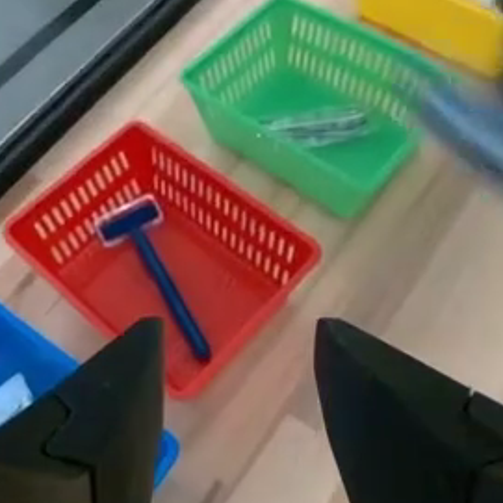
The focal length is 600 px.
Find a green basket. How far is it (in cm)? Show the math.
Location: (301, 62)
Endpoints: (264, 168), (352, 24)
Apparent size = sqrt((352 - 264)^2 + (168 - 24)^2) = 169 px
Real size: about 11.7 cm
Depth = focal length * real size / apparent size = 600 * 11.7 / 169 = 41.5 cm
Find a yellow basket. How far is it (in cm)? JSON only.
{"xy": [463, 28], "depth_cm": 42.3}
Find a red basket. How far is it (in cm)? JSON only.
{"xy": [240, 257], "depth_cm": 37.9}
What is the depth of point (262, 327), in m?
0.360
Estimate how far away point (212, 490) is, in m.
0.316
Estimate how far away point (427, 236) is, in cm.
37.8
